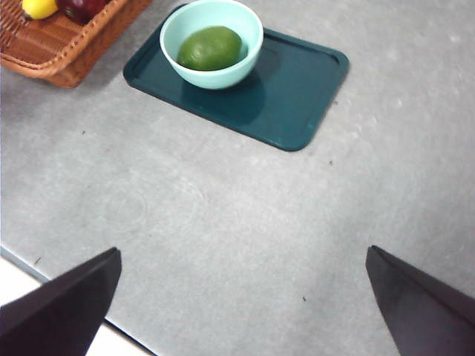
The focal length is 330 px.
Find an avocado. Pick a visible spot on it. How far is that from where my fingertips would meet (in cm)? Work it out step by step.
Where the fingertips would meet: pixel (246, 257), depth ≈ 12.3 cm
Avocado: pixel (211, 47), depth ≈ 38.3 cm
Ahead = object depth − fingertip depth = 38.3 − 12.3 = 26.0 cm
Right of the fingertips ≈ -3.8 cm
Down from the fingertips ≈ -17.8 cm
Straight-line distance = √(ahead² + right² + down²) = √(26.0² + (-3.8)² + (-17.8)²) = 31.7 cm
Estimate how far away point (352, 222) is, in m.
0.35
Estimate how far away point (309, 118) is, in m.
0.40
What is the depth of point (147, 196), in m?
0.37
